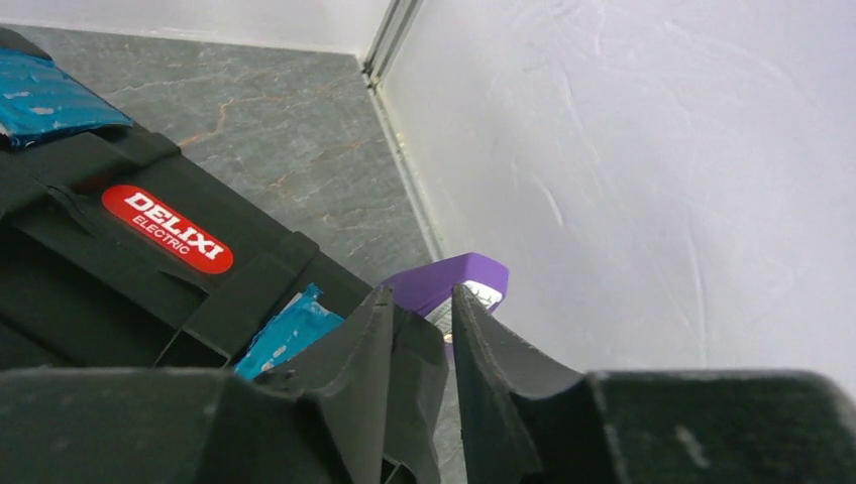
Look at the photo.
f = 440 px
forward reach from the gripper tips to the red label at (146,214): 8.5 centimetres.
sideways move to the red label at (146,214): 15.6 centimetres left.
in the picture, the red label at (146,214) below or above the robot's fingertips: Above.
